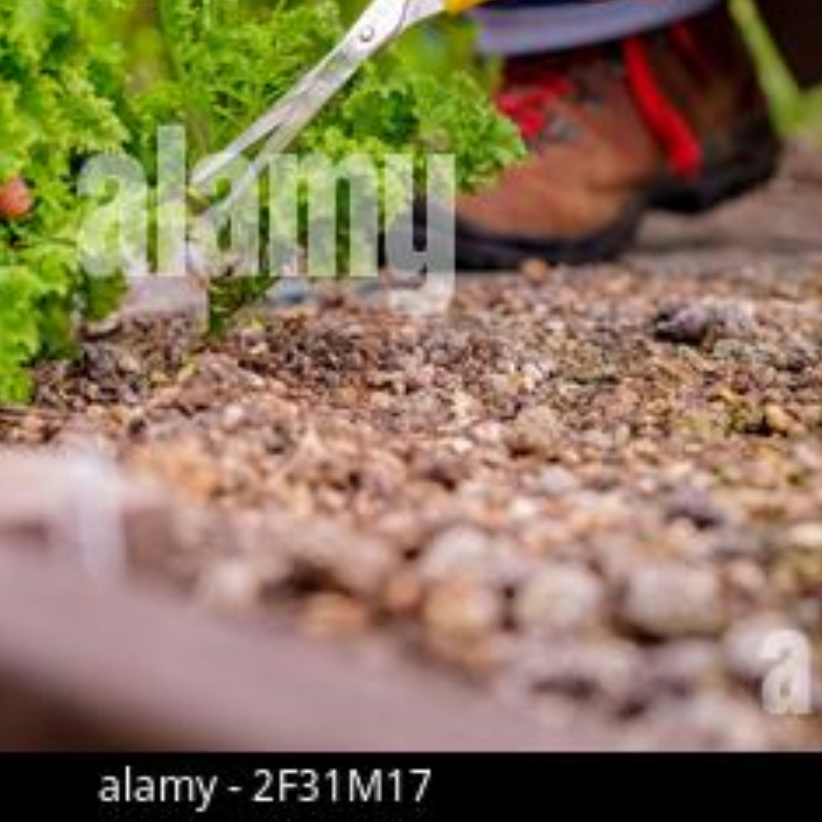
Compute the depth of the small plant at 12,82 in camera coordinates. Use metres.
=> 1.136 metres
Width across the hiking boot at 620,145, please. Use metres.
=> 0.100 metres
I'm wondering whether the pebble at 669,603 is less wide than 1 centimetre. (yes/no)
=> No
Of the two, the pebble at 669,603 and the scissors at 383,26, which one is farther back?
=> The scissors
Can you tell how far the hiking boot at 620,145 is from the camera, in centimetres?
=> 167.0 centimetres
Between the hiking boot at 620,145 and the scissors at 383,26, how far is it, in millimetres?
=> 504 millimetres
